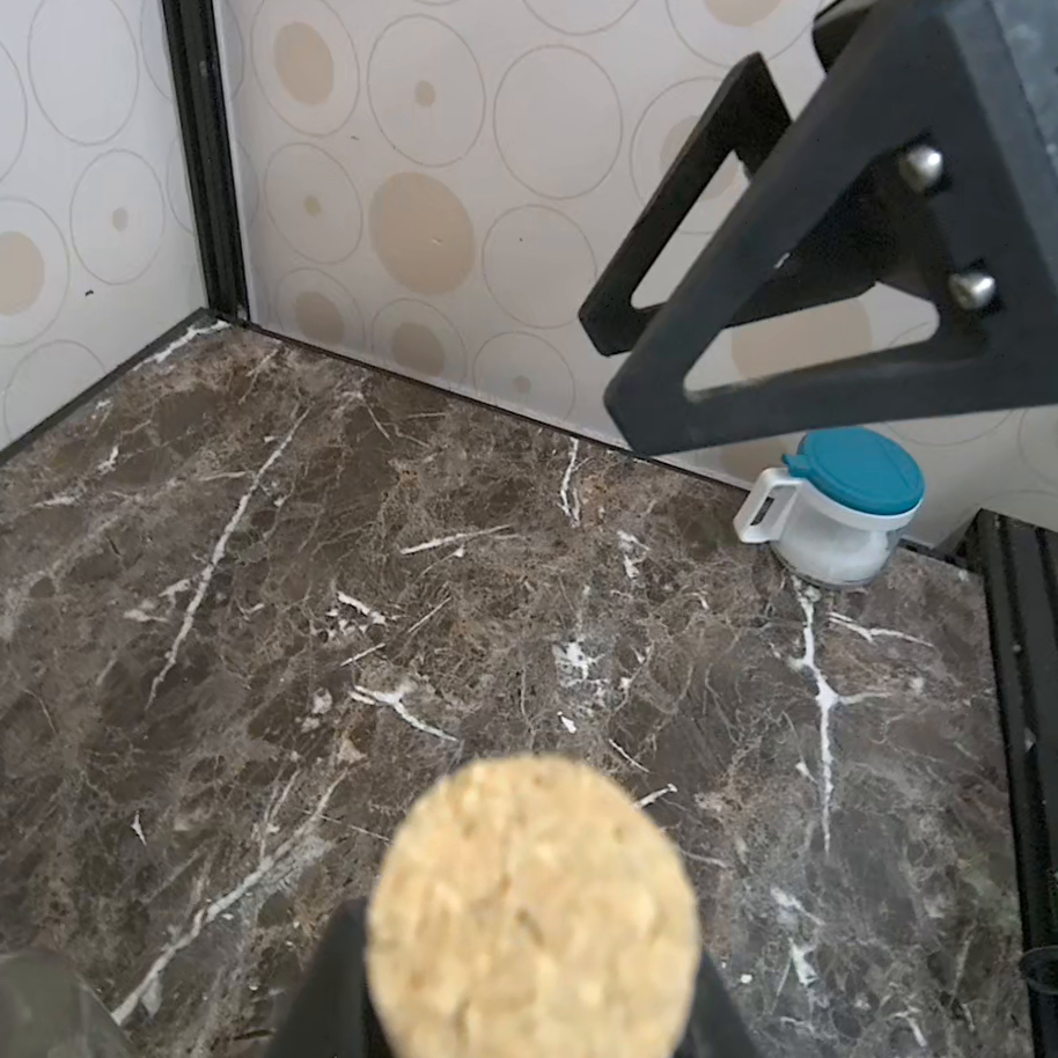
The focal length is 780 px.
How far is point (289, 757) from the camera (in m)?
0.43
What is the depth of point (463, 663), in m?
0.49
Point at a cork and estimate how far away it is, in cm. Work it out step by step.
Pixel: (536, 934)
Edges: (378, 1023), (685, 870)
Span in the image = sqrt((685 - 378)**2 + (1023 - 870)**2) = 343 px
Real span ~ 2.5 cm
Depth = focal length * real span / span in the image = 780 * 2.5 / 343 = 5.7 cm
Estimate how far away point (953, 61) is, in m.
0.11
